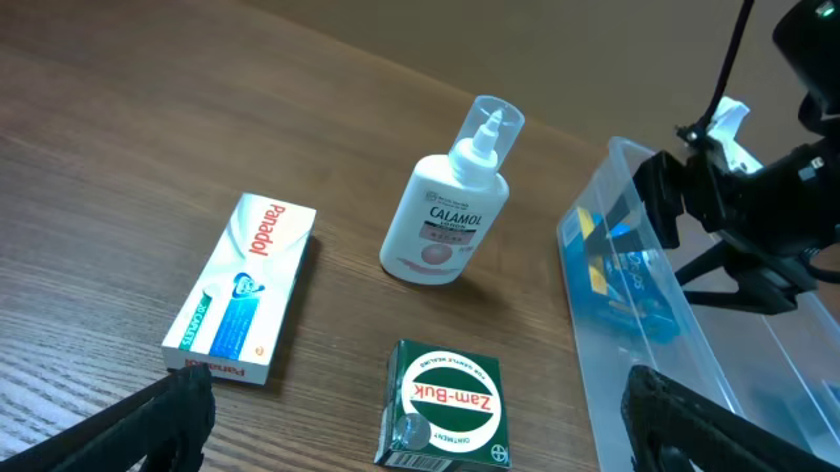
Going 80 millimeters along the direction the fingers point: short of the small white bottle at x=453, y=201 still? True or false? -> true
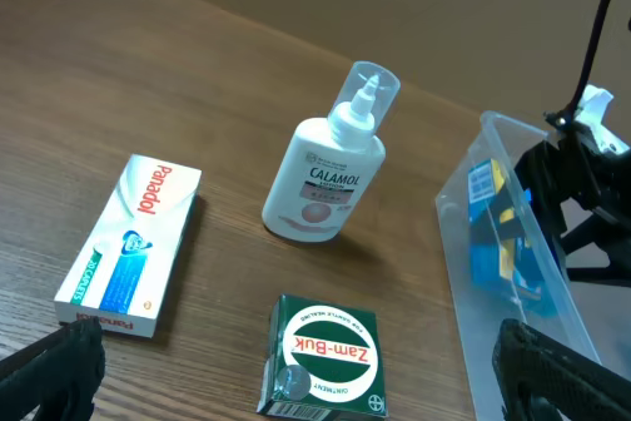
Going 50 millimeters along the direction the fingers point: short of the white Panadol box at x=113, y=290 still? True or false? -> true
